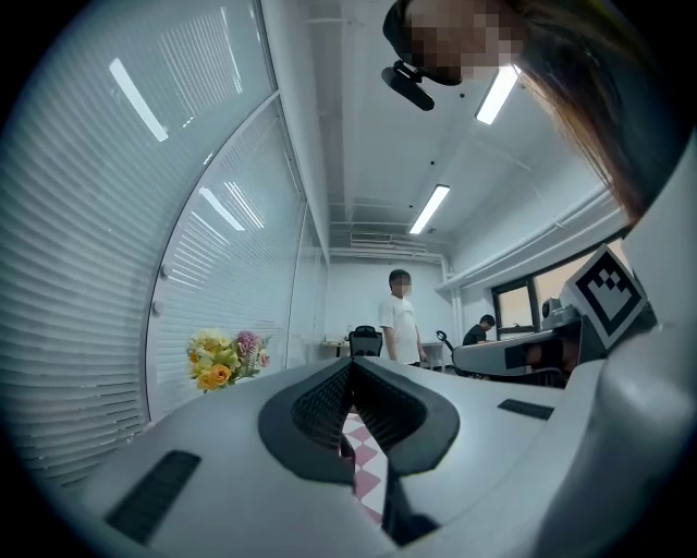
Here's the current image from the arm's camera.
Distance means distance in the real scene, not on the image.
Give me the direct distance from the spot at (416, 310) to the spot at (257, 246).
11.6 feet.
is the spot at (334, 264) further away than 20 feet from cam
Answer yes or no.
No.
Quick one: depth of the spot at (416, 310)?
11.7 feet.
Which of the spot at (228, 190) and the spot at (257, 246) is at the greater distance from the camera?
The spot at (257, 246).
